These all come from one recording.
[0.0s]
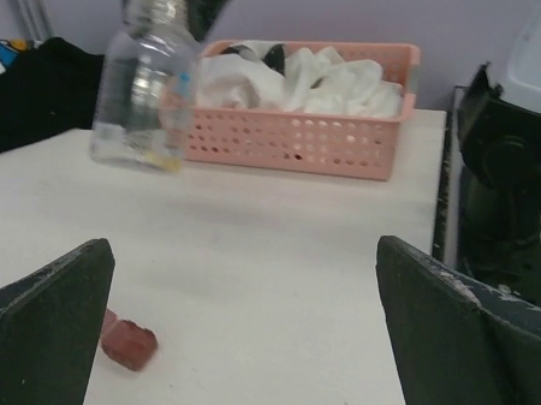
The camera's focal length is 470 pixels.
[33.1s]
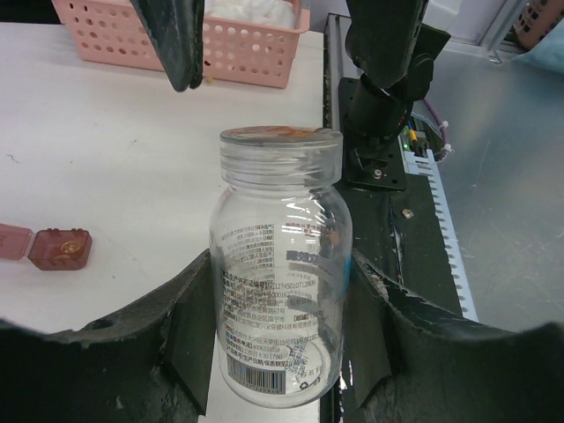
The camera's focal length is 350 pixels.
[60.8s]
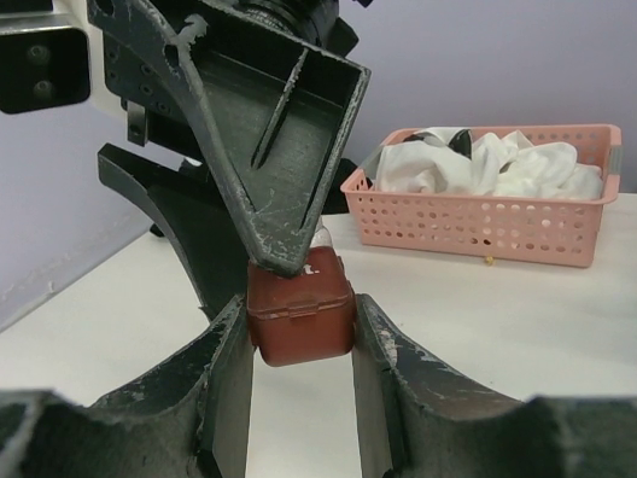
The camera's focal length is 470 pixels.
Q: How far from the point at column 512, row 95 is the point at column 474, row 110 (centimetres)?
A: about 5.8 cm
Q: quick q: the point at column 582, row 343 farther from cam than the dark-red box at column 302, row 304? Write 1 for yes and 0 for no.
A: 1
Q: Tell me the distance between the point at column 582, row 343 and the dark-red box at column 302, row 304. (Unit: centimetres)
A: about 38.0 cm
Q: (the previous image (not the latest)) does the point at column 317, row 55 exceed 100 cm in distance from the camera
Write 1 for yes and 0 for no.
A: 0
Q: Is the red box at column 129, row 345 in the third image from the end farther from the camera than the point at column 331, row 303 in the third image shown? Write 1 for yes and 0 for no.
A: 1
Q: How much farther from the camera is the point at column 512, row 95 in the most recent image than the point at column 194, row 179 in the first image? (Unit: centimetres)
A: 10.9 cm
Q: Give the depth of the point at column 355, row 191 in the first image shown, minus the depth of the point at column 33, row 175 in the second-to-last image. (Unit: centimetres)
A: 20.6 cm
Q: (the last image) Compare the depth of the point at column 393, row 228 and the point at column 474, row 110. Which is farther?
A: the point at column 474, row 110
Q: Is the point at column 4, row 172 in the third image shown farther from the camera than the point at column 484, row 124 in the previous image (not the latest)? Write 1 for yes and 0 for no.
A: 1
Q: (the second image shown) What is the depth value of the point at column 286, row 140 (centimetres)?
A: about 9.4 cm
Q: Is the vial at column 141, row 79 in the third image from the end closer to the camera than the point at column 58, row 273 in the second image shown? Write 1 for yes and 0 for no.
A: 1
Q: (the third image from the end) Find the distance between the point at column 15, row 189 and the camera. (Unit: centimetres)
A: about 57.8 cm
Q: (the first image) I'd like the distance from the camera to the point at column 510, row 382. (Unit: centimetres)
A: about 7.6 cm
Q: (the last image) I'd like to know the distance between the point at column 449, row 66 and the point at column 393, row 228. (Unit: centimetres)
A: about 28.6 cm
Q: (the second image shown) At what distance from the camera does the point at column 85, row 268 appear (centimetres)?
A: about 27.6 cm
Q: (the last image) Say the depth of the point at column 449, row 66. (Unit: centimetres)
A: about 69.6 cm
